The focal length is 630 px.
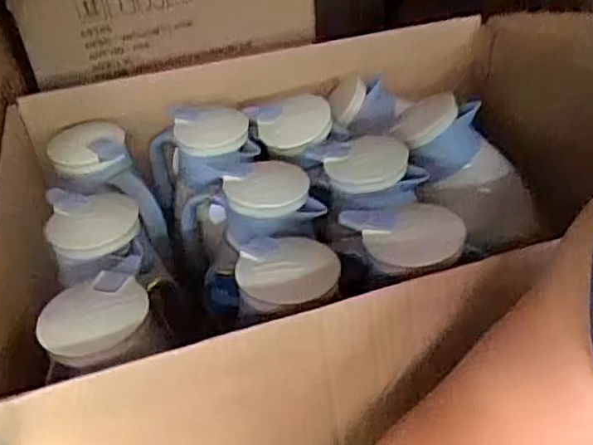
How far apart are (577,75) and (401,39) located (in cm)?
25.7

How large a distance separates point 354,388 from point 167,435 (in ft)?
0.46

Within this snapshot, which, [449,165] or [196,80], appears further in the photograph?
[196,80]

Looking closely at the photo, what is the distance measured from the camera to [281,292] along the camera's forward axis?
50.0cm

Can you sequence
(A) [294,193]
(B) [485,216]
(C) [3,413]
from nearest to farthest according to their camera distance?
(C) [3,413]
(A) [294,193]
(B) [485,216]

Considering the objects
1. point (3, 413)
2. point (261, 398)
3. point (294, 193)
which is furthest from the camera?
point (294, 193)

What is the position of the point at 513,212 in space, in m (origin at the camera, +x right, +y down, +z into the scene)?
(0.265, -0.012, 0.768)

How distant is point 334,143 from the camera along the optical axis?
719 millimetres

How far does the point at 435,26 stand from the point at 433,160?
367mm

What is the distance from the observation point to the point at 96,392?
420mm

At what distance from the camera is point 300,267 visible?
52.5 centimetres

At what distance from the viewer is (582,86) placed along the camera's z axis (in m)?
0.87

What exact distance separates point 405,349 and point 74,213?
0.35m

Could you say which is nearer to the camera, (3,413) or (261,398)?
(3,413)

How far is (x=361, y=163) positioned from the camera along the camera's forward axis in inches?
26.53

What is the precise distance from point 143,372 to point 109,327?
7.6 centimetres

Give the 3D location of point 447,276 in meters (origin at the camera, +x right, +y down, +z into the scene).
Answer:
(0.111, 0.040, 0.464)

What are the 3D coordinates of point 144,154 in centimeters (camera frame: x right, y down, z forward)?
(-19.4, -8.7, 80.2)

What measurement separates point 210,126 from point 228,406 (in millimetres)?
405

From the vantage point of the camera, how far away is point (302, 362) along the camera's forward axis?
45.5 cm

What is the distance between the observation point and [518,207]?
2.521ft

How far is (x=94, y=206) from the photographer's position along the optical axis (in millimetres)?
628
